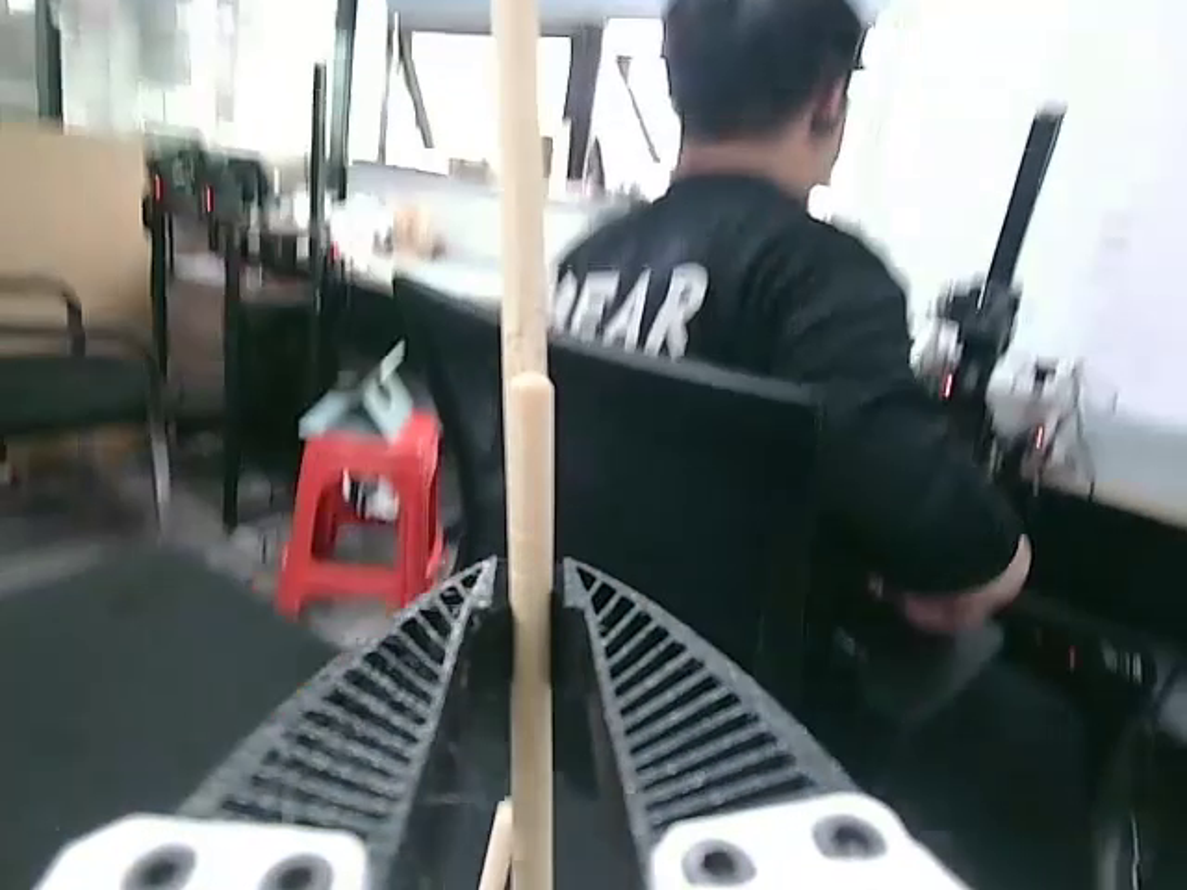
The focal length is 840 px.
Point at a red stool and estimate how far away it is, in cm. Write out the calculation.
Pixel: (405, 462)
Edge pixels: (294, 516), (437, 511)
Size in the image = √((437 - 294)² + (516 - 511)²) = 143 px
Real size ≈ 25.0 cm
Depth = focal length · real size / size in the image = 840 · 25.0 / 143 = 146.9 cm
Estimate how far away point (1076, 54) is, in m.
1.22
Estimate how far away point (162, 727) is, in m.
0.44
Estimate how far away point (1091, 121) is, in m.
1.23
